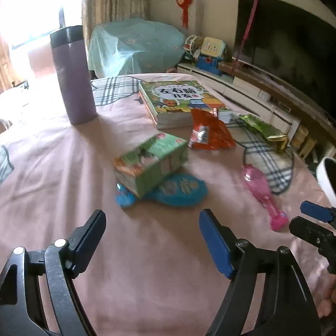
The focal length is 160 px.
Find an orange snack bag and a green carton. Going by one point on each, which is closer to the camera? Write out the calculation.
Orange snack bag: at (207, 131), depth ≈ 22.4 cm
Green carton: at (150, 162), depth ≈ 16.5 cm
Depths: 16.5 < 22.4
Closer: green carton
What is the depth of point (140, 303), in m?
0.108
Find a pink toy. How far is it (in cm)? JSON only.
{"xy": [262, 194], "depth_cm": 17.2}
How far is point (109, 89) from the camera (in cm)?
38.1
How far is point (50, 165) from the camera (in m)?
0.209
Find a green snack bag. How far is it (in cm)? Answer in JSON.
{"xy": [262, 127], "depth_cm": 24.9}
